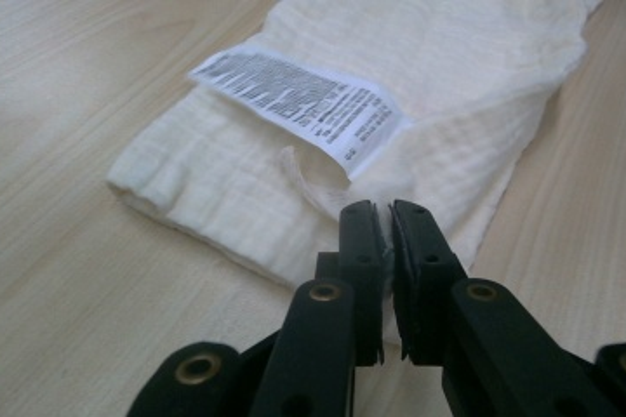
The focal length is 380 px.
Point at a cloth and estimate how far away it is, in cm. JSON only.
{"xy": [465, 113], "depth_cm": 14.7}
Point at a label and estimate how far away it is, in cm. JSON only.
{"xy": [298, 98], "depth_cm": 14.8}
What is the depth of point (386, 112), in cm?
14.7
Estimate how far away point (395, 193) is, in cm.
11.8
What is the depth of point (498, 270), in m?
0.134
